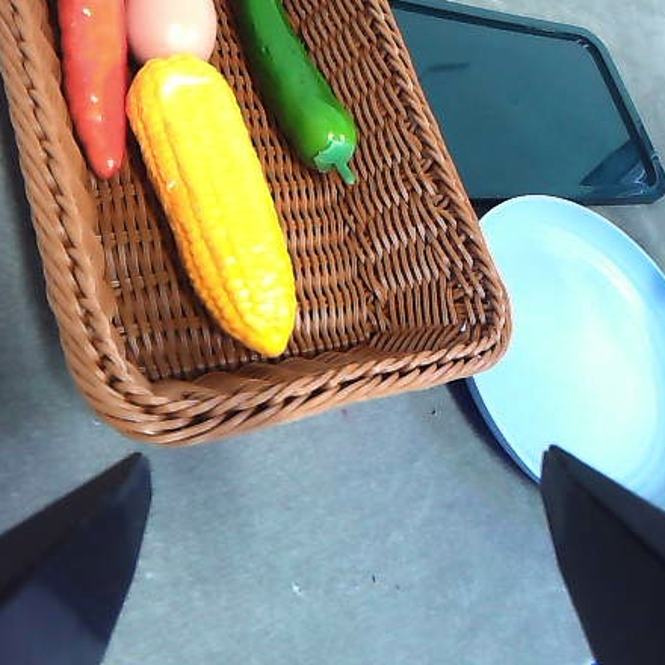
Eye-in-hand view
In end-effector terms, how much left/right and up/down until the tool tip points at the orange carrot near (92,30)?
11.1 centimeters left / 7.7 centimeters up
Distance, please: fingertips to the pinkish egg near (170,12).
about 26.9 centimeters
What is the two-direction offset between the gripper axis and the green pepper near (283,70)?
3.5 centimeters left / 5.9 centimeters up
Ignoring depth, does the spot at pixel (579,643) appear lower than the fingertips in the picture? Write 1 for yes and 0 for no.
1
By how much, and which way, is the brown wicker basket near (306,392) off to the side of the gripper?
1.6 centimeters left
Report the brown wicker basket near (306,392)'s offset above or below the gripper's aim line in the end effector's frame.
4.6 centimeters down
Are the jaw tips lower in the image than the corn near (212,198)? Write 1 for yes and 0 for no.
1
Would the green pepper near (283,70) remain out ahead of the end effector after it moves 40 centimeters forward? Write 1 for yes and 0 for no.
0
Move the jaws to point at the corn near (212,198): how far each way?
5.7 centimeters left / 1.3 centimeters up
